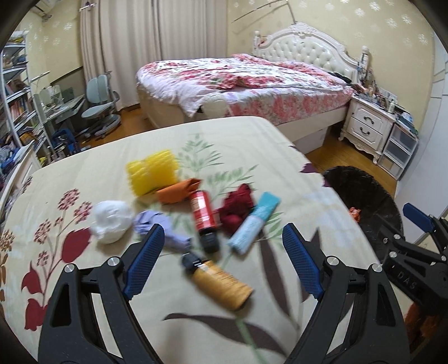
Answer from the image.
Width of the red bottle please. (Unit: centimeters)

Roughly 2.0 centimeters.

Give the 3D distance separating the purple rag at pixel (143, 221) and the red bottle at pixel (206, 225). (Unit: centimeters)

They're about 7.3 centimeters apart.

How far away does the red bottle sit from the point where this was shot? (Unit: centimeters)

About 16.7 centimeters.

